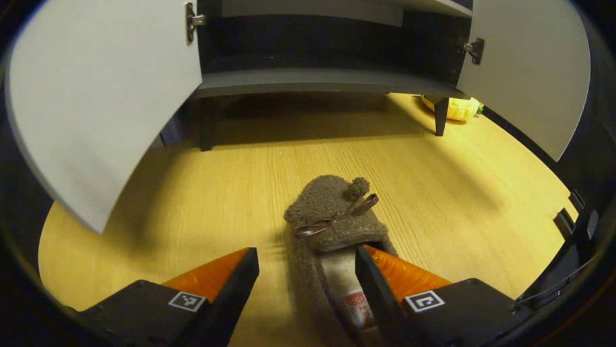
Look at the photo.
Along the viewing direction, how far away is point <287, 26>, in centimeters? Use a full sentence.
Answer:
The depth of point <287, 26> is 40.2 cm.
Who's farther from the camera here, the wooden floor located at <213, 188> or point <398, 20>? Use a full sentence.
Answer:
Measured from the camera, the farther of the wooden floor located at <213, 188> and point <398, 20> is point <398, 20>.
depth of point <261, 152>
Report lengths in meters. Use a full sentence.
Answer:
Point <261, 152> has a depth from the camera of 0.346 m.
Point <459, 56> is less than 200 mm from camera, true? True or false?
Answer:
False
